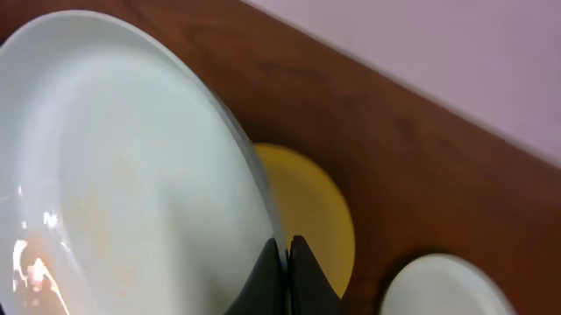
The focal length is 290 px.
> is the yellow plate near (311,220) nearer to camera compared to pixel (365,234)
Yes
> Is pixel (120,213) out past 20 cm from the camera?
No
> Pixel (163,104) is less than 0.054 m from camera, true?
No
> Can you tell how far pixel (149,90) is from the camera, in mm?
Around 120 mm
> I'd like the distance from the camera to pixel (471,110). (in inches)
Around 18.1 in
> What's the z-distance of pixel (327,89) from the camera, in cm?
Around 40.7 cm
